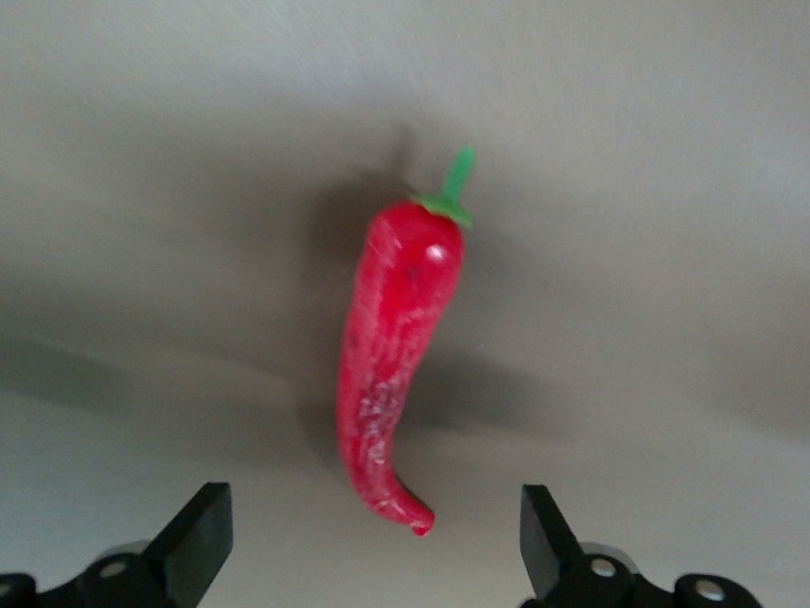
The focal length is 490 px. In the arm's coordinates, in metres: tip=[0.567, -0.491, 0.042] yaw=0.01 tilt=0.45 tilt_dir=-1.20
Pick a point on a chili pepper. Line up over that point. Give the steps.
Chili pepper: pixel (411, 259)
Spot straight below the gripper: (371, 451)
Offset right in the picture: about 0.016 m
Offset up in the picture: about 0.078 m
Picture right, in the arm's axes = (cos(yaw), sin(yaw)) = (cos(0.01), sin(0.01)) = (1.000, 0.010)
Picture up, in the arm's axes = (-sin(yaw), cos(yaw)) = (-0.010, 1.000)
Move = offset right * picture right + offset up * picture up = 0.016 * (1.000, 0.010) + 0.078 * (-0.010, 1.000) = (0.015, 0.078) m
Target = tip + move = (0.567, -0.491) + (0.015, 0.078) = (0.582, -0.413) m
Distance to move = sqrt(0.015^2 + 0.078^2) = 0.079 m
Lined up before the move (within 0.02 m)? 0.079 >= 0.02, so no
